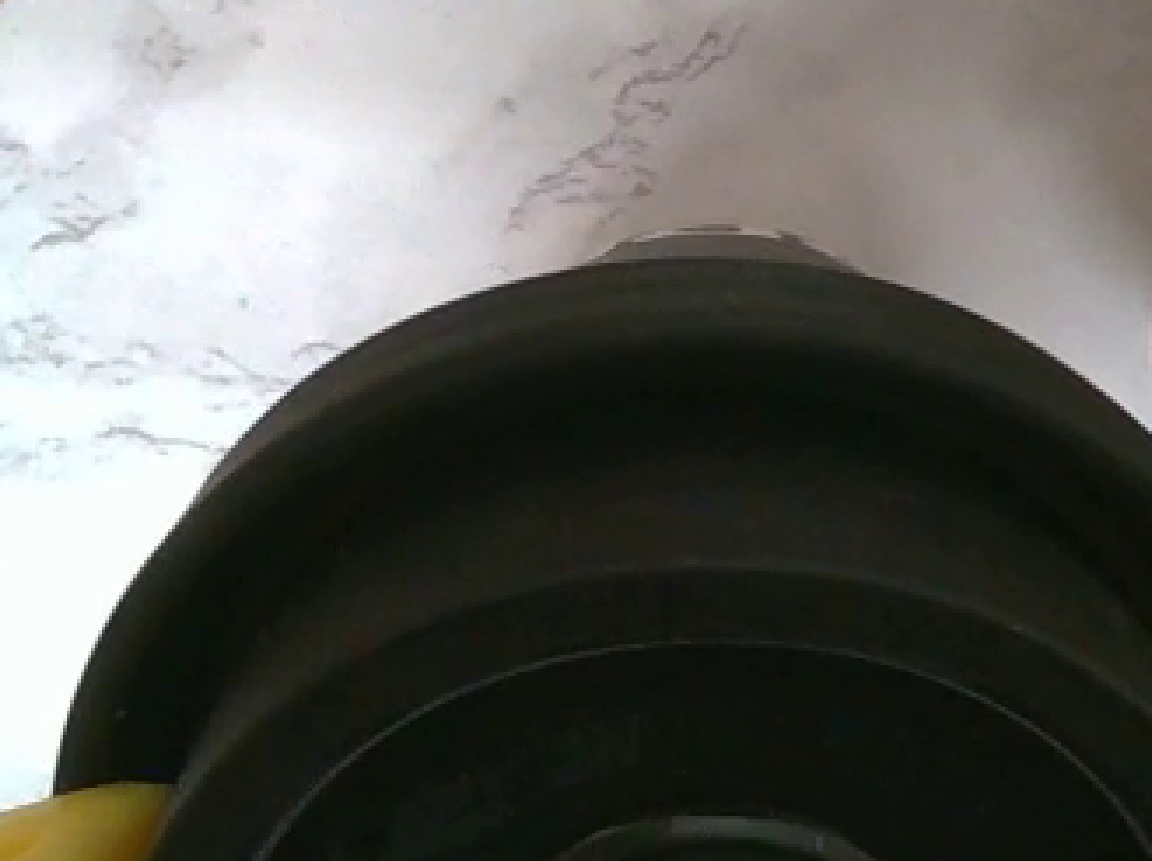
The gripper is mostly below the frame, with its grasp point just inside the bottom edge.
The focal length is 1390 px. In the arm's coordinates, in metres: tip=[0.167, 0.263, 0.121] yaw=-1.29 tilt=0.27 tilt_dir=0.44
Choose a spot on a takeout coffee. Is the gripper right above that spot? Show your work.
Takeout coffee: at (719, 673)
Spot straight below the gripper: (776, 853)
Gap right in the picture: about -0.002 m
Gap up in the picture: about 0.020 m
Picture right, in the arm's axes = (cos(yaw), sin(yaw)) = (cos(-1.29), sin(-1.29)) = (0.277, -0.961)
Picture up, in the arm's axes = (-sin(yaw), cos(yaw)) = (0.961, 0.277)
Move = gap right * picture right + gap up * picture up = -0.002 * (0.277, -0.961) + 0.020 * (0.961, 0.277) = (0.019, 0.007) m
New position = tip + move = (0.167, 0.263) + (0.019, 0.007) = (0.186, 0.270) m
Distance to move = sqrt(0.019^2 + 0.007^2) = 0.02025 m
Lined up (within 0.02 m)? 0.02025 >= 0.02, so no
